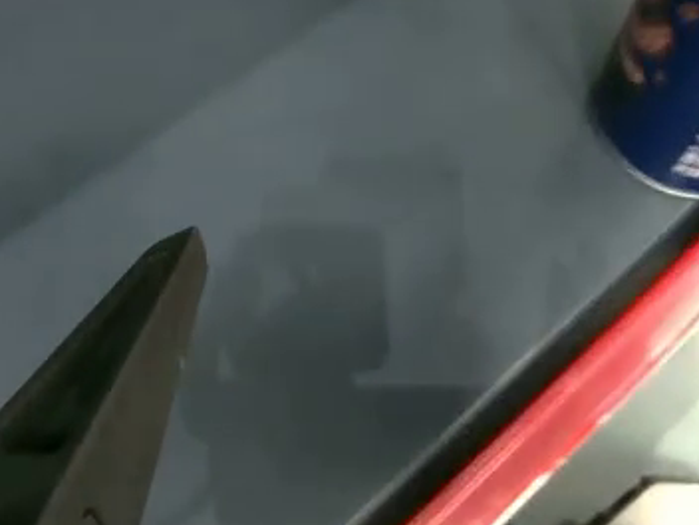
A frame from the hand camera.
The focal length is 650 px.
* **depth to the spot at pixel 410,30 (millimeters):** 234
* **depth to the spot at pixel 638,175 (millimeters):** 204
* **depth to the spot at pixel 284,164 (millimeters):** 217
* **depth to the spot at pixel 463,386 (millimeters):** 182
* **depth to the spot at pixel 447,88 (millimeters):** 223
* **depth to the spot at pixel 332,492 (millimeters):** 175
